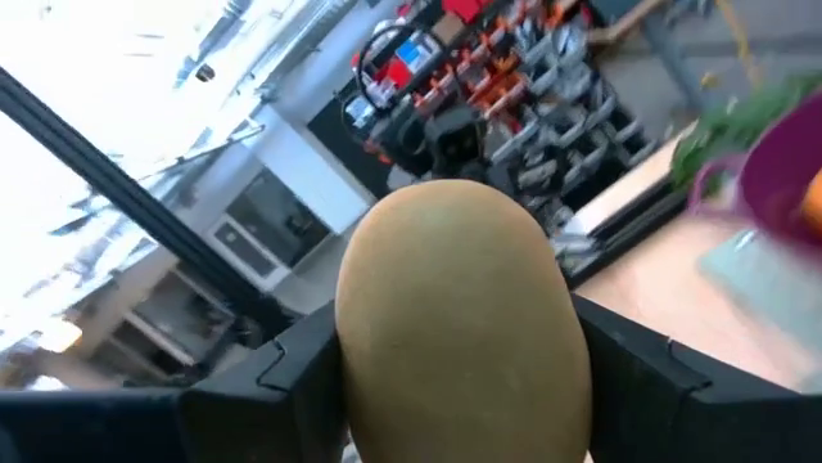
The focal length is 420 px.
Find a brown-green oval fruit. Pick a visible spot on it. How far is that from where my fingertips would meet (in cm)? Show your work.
Where the fingertips would meet: pixel (452, 305), depth ≈ 10.9 cm
Brown-green oval fruit: pixel (466, 372), depth ≈ 7.2 cm
Forward = object depth − fingertip depth = 7.2 − 10.9 = -3.7 cm
Right of the fingertips ≈ -0.1 cm
Down from the fingertips ≈ 0.5 cm
Straight-line distance = √(forward² + right² + down²) = √((-3.7)² + (-0.1)² + 0.5²) = 3.7 cm
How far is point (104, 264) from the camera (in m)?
4.246
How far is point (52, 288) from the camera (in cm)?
400.2
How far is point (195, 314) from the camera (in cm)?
472.1
